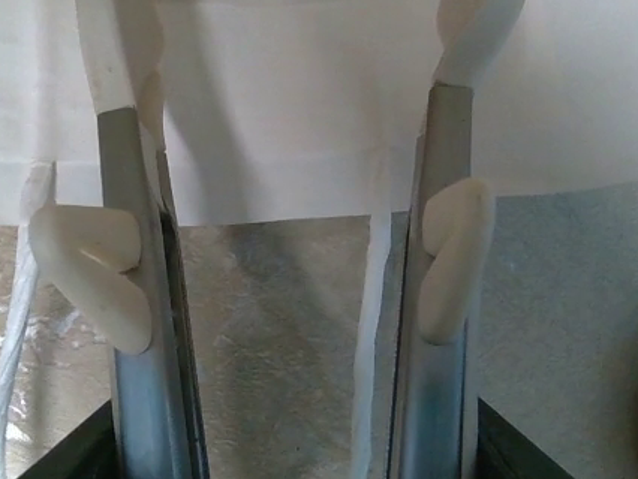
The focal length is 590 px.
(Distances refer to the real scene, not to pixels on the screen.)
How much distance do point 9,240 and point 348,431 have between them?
0.09 m

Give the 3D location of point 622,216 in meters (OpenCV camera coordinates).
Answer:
(0.085, -0.007, 0.170)

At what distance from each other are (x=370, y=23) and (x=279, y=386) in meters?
0.09

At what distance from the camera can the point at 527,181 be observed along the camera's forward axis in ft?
0.53

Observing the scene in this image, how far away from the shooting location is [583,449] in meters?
0.16

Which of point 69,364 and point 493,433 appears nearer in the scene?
point 493,433

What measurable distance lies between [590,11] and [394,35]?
0.06 m

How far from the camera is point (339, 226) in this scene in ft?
0.49

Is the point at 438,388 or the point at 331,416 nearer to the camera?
the point at 438,388

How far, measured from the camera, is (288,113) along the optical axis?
145 mm

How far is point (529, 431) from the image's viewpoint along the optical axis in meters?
0.16

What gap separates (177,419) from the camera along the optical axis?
0.247 ft

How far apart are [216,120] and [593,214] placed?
10.7 cm

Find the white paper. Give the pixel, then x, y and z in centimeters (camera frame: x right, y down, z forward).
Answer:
(298,60), at (-0.5, -4.5, 14.6)

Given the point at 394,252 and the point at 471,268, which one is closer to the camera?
the point at 471,268

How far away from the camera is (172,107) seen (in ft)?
0.46

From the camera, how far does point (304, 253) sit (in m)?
0.15

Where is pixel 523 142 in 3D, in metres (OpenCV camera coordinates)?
(0.055, -0.026, 0.160)
